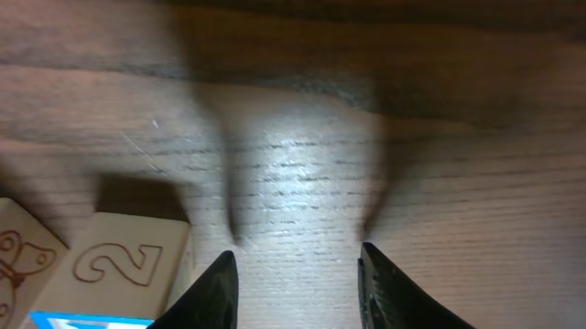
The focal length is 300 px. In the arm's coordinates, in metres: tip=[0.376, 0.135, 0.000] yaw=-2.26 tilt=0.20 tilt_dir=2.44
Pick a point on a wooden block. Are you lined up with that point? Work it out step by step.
Wooden block: at (33, 250)
Spot straight below the gripper: (289, 247)
Gap right in the image ≈ -0.078 m
Gap up in the image ≈ 0.010 m
Image right, in the arm's axes = (cos(yaw), sin(yaw)) = (cos(-2.26), sin(-2.26)) = (-0.636, -0.772)
Image up, in the arm's axes = (-sin(yaw), cos(yaw)) = (0.772, -0.636)
Move = gap right · image right + gap up · image up = -0.078 · (-0.636, -0.772) + 0.010 · (0.772, -0.636) = (0.057, 0.054) m
New position = tip + move = (0.376, 0.135) + (0.057, 0.054) = (0.433, 0.189) m
Distance to move = √(0.057² + 0.054²) = 0.079 m
Lined up (within 0.02 m)? 0.079 ≥ 0.02, so no
